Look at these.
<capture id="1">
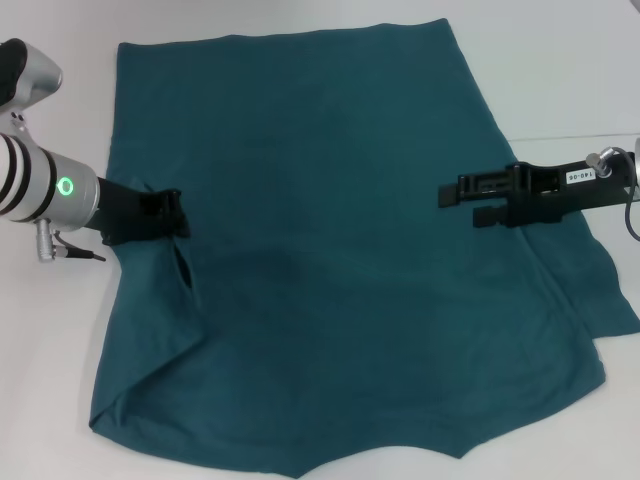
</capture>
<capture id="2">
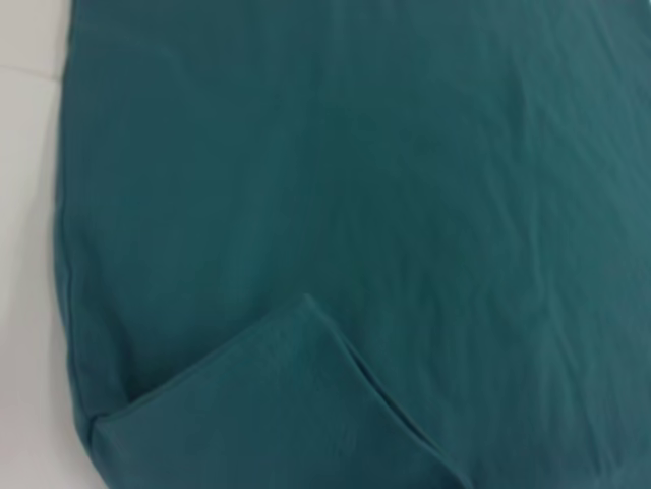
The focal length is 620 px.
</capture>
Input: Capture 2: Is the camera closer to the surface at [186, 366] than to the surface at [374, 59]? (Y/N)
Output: Y
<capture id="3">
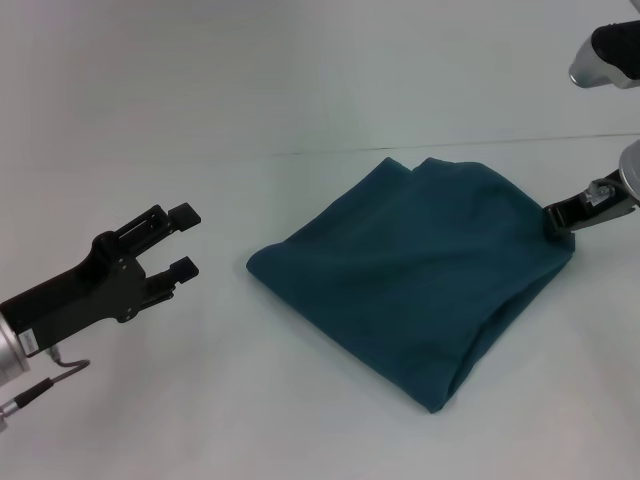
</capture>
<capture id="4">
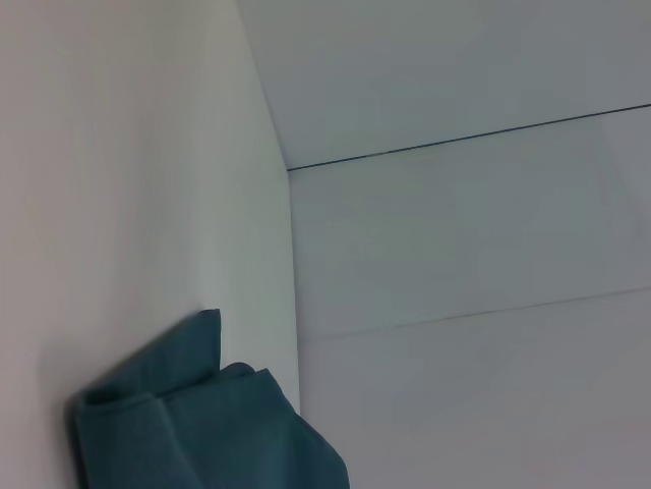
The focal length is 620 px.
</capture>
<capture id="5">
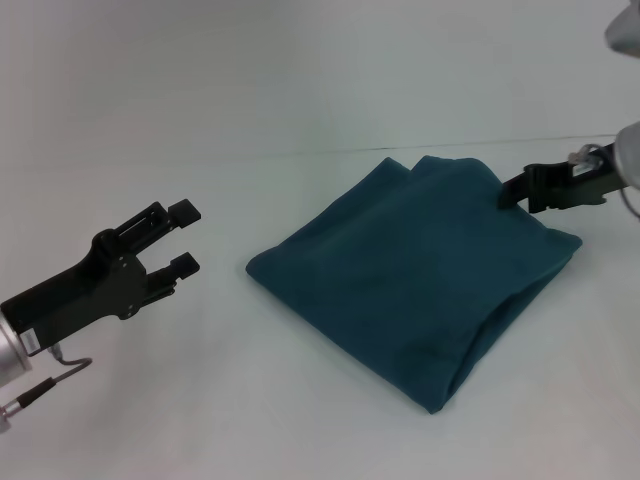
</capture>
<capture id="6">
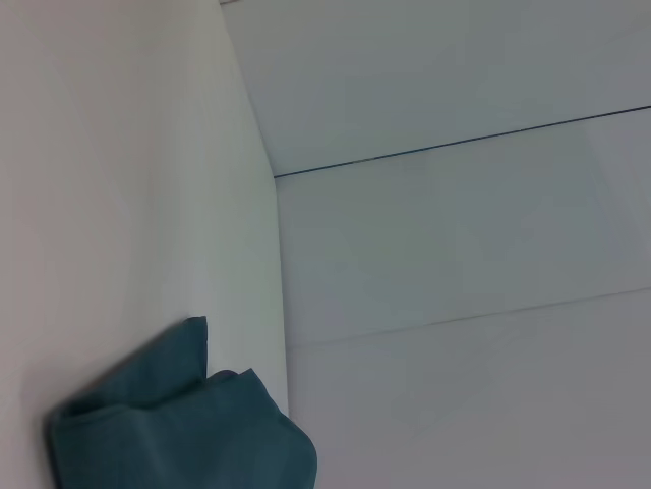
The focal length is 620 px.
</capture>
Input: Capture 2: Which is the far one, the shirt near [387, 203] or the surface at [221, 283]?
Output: shirt near [387, 203]
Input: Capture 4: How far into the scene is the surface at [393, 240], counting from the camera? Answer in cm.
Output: 108.4
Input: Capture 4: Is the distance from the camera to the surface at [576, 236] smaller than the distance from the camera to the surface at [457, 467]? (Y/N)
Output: N
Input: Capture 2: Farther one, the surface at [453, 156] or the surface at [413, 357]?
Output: surface at [453, 156]
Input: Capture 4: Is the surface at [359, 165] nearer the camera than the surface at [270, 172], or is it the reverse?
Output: surface at [270, 172]
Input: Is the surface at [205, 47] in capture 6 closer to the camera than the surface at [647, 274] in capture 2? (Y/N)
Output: N
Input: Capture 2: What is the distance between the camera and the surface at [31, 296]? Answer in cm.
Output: 22.4
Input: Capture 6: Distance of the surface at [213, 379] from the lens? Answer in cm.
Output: 51.9
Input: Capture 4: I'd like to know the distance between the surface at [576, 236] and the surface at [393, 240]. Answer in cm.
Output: 29.7
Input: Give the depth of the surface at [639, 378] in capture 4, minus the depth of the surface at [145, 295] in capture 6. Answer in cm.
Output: 45.4
